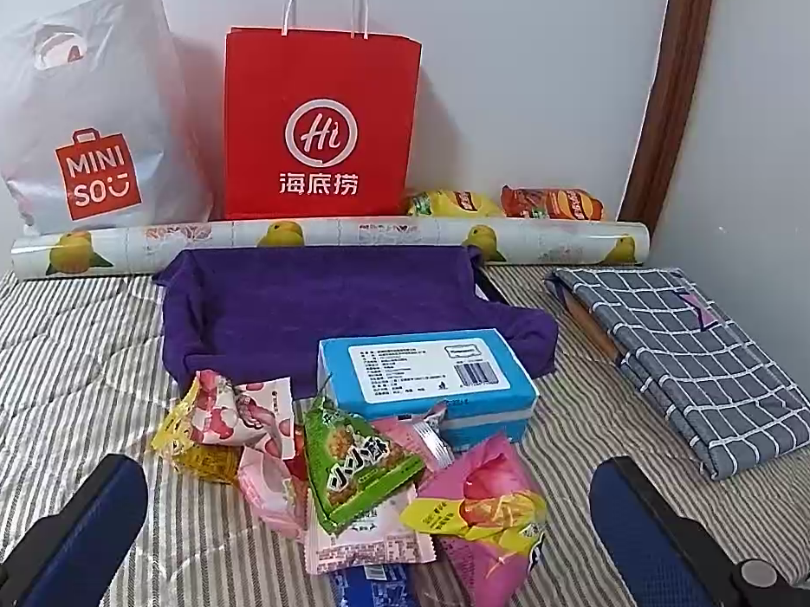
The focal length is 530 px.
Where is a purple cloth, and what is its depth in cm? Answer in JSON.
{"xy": [319, 305], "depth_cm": 56.2}
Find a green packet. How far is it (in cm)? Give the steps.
Location: (358, 461)
Opposite edges: (309, 406), (379, 505)
Apparent size = √((379 − 309)² + (505 − 406)²) = 121 px
Physical size ≈ 7.4 cm
Distance = focal length × physical size ÷ apparent size = 530 × 7.4 ÷ 121 = 32.4 cm
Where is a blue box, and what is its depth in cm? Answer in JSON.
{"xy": [427, 383], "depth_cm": 38.7}
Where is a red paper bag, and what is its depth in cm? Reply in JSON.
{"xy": [323, 132], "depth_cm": 60.2}
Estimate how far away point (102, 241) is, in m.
0.55
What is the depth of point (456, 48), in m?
0.68
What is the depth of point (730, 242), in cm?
69.0
